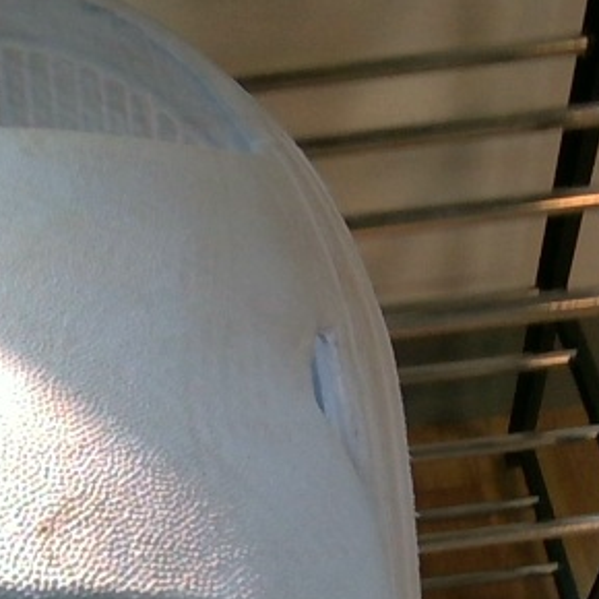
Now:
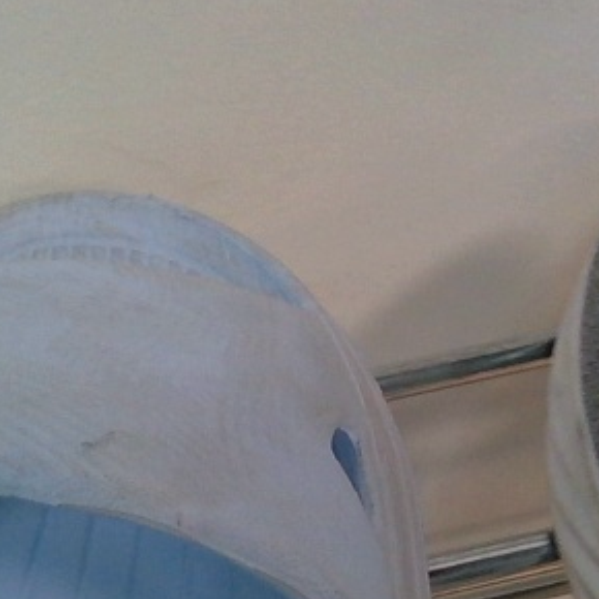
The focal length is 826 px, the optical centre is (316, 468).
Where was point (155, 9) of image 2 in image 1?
out of view
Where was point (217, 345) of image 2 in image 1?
moved
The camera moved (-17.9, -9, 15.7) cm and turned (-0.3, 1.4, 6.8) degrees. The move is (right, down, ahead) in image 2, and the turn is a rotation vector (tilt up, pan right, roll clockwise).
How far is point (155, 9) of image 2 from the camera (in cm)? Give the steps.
Same point in image 1: out of view, so can't triangulate
Depth ≈ 17.5 cm
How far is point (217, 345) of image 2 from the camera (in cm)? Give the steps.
Same point in image 1: it moved, so can't triangulate
Depth ≈ 10.4 cm
